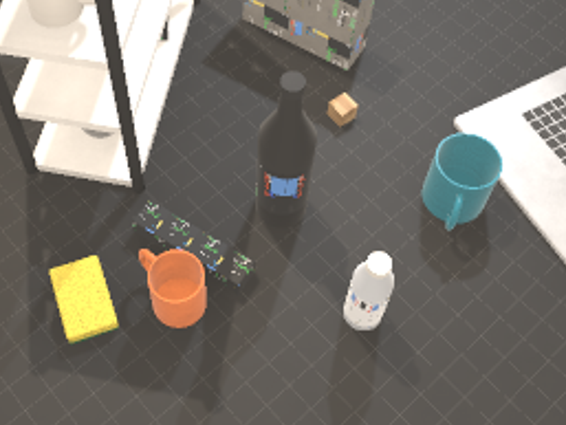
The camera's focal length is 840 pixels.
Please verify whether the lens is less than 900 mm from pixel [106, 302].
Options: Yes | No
No
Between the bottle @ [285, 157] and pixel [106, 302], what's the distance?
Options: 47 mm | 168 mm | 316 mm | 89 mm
316 mm
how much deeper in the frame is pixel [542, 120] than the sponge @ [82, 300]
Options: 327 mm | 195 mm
195 mm
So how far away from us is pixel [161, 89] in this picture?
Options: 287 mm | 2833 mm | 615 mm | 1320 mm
1320 mm
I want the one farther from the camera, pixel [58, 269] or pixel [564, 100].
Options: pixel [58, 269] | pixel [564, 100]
pixel [564, 100]
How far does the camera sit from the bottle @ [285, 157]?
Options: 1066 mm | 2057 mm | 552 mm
1066 mm
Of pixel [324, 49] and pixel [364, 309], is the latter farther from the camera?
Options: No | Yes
No
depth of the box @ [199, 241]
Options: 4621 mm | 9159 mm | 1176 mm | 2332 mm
1176 mm
